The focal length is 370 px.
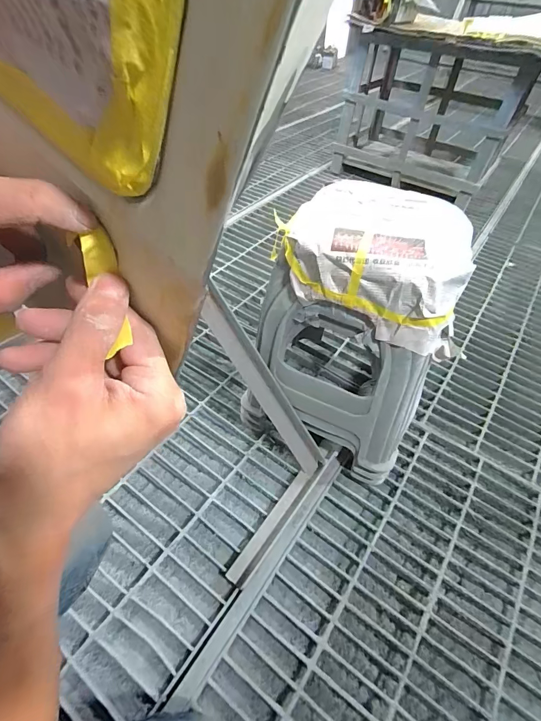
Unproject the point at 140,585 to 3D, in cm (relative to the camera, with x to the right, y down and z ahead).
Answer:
(-24.7, 42.6, 69.6)

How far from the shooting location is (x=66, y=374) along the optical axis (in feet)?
0.502

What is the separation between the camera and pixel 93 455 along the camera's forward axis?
0.161 meters

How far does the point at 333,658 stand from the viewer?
0.668 m

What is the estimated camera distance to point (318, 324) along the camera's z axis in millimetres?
641

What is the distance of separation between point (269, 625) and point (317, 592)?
4.27 inches

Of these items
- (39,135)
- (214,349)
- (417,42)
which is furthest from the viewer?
(417,42)

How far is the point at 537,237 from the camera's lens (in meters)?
1.661

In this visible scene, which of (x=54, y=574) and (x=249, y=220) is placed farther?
(x=249, y=220)

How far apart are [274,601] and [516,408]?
0.809 meters

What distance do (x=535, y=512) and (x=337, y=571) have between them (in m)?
0.475

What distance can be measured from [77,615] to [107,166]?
83.0 cm

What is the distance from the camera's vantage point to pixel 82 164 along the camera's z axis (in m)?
0.137

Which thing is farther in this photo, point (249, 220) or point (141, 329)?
point (249, 220)

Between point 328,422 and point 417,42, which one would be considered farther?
point 417,42

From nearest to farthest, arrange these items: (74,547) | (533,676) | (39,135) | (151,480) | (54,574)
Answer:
(39,135) → (54,574) → (74,547) → (533,676) → (151,480)

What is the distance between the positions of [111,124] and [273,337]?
59.4 centimetres

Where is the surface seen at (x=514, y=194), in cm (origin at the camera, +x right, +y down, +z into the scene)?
(133.1, -91.0, 200.2)

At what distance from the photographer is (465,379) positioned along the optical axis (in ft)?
3.532

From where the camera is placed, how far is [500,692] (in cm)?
61.6

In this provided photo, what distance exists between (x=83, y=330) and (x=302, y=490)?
72.6 centimetres

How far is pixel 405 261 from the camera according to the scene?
1.739 ft

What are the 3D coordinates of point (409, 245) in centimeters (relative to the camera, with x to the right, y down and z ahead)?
(21.5, -17.8, 56.8)
